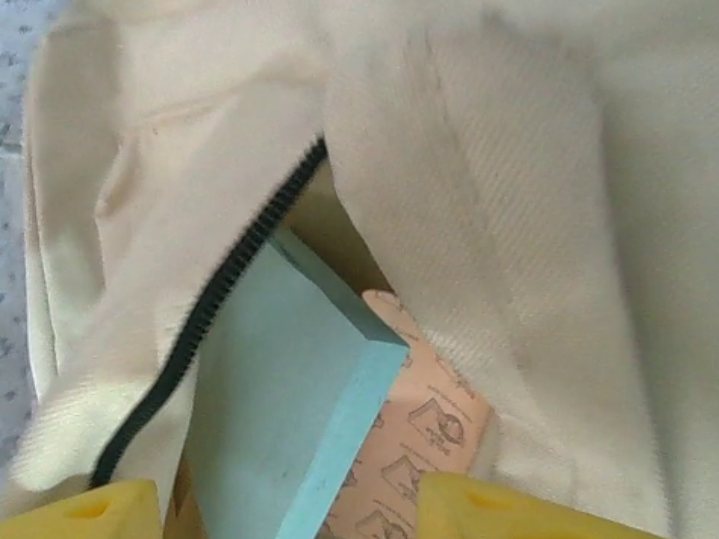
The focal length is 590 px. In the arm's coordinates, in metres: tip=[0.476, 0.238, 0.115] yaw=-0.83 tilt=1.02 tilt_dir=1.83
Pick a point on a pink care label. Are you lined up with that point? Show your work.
Pink care label: pixel (423, 447)
Going straight down, the gripper lands at: (513, 435)
Error right in the picture ~ -0.030 m
Error up in the picture ~ -0.011 m
Picture right, in the arm's axes = (cos(yaw), sin(yaw)) = (cos(-0.83), sin(-0.83)) = (0.675, -0.738)
Picture up, in the arm's axes = (-sin(yaw), cos(yaw)) = (0.738, 0.675)
Move = error right * picture right + error up * picture up = -0.030 * (0.675, -0.738) + (-0.011) * (0.738, 0.675) = (-0.028, 0.015) m
New position = tip + move = (0.476, 0.238) + (-0.028, 0.015) = (0.448, 0.253) m
Distance to move = sqrt((-0.028)**2 + 0.015**2) = 0.032 m
Lined up (within 0.02 m)? 0.032 >= 0.02, so no
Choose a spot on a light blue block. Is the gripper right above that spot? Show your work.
Light blue block: pixel (280, 417)
Going straight down, the gripper lands at: (513, 435)
Error right in the picture ~ -0.037 m
Error up in the picture ~ 0.003 m
Picture right, in the arm's axes = (cos(yaw), sin(yaw)) = (cos(-0.83), sin(-0.83)) = (0.675, -0.738)
Picture up, in the arm's axes = (-sin(yaw), cos(yaw)) = (0.738, 0.675)
Move = error right * picture right + error up * picture up = -0.037 * (0.675, -0.738) + 0.003 * (0.738, 0.675) = (-0.023, 0.029) m
New position = tip + move = (0.476, 0.238) + (-0.023, 0.029) = (0.453, 0.267) m
Distance to move = sqrt((-0.023)**2 + 0.029**2) = 0.037 m
Lined up (within 0.02 m)? 0.037 >= 0.02, so no
